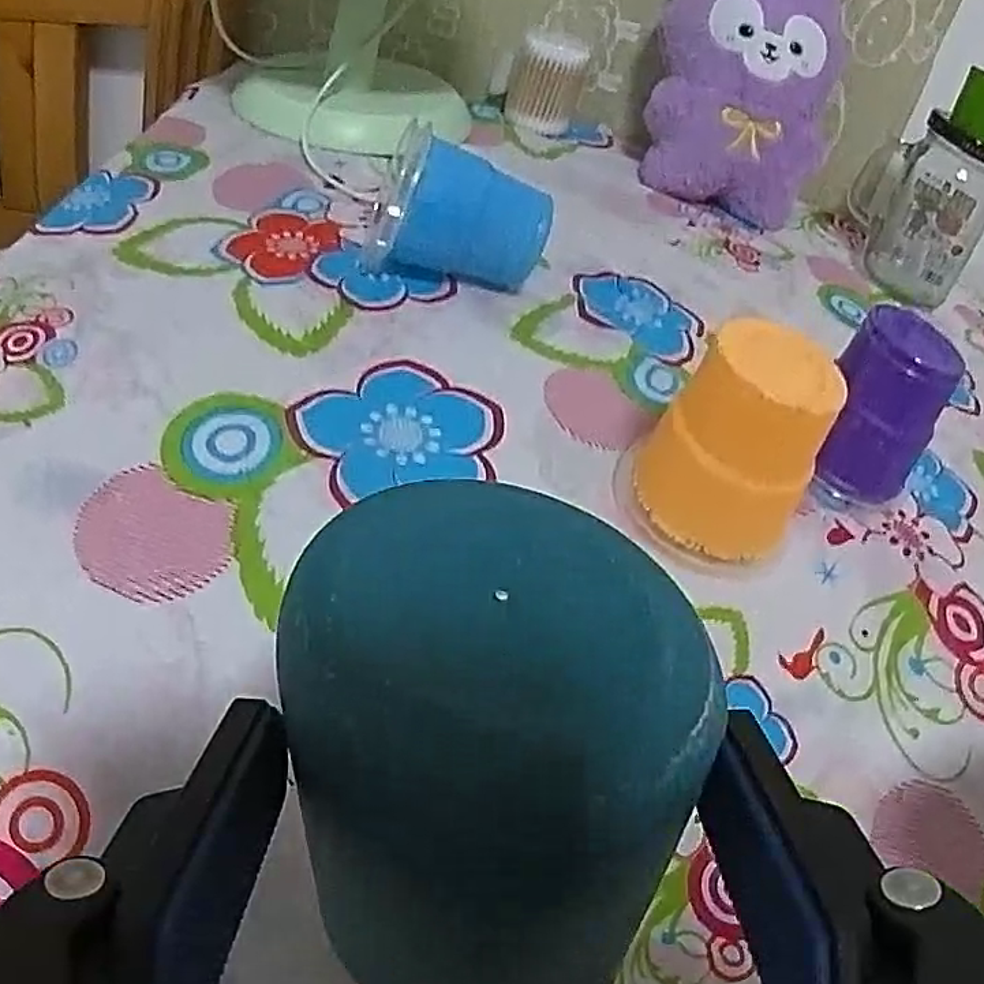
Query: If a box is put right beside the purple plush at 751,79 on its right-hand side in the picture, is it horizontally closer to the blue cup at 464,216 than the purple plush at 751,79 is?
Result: no
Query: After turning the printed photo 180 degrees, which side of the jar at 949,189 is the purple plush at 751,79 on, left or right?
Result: right
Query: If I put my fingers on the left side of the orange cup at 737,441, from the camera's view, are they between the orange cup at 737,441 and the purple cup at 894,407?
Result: no
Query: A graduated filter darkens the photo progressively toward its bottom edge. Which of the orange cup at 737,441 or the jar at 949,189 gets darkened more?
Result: the orange cup
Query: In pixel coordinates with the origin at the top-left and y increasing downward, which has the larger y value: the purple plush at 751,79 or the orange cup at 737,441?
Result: the orange cup
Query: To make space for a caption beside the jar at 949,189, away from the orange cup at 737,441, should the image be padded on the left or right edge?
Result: right
